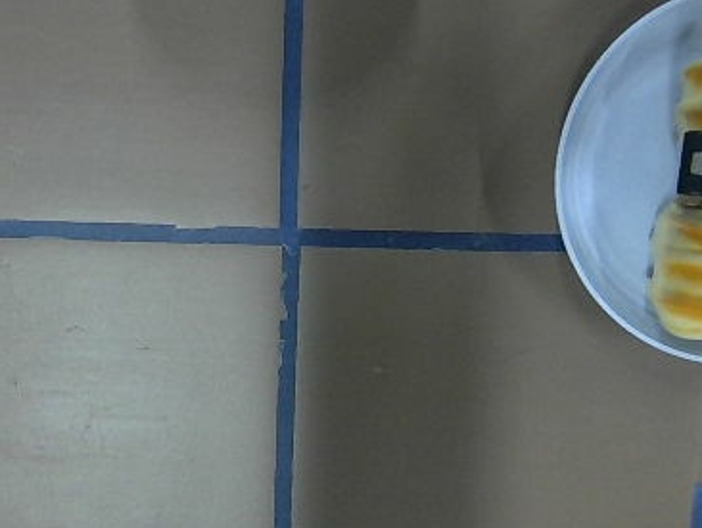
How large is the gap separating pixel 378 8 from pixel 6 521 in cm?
35.5

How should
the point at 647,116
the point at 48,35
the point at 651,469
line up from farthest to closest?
the point at 651,469
the point at 647,116
the point at 48,35

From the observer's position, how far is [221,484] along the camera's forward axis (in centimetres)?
50.6

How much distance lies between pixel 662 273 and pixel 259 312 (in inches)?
8.66

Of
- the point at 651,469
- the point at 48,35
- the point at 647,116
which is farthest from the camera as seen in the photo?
the point at 651,469

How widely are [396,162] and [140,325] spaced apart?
0.549ft

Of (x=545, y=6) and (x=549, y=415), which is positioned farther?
(x=549, y=415)

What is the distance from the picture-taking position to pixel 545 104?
49.2cm

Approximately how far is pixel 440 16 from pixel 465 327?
17.1 centimetres

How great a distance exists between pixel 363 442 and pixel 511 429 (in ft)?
0.28

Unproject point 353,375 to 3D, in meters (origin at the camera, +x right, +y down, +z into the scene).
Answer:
(0.001, 0.063, 0.504)

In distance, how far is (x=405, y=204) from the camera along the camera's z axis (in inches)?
19.39

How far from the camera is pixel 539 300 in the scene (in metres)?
0.51

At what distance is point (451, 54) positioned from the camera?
0.48 metres

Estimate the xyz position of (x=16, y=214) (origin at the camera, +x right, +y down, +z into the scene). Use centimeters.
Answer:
(-18.3, -2.7, 47.4)

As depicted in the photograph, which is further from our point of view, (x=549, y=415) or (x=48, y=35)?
(x=549, y=415)

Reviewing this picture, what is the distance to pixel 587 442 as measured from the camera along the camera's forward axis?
522 millimetres

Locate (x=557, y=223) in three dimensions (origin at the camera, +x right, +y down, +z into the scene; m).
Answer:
(0.113, -0.022, 0.502)

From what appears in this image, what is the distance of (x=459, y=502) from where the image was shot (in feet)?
1.70

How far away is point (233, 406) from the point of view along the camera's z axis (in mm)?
500

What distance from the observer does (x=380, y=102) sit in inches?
19.01

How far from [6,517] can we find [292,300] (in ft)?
0.68

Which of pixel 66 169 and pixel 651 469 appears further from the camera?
pixel 651 469
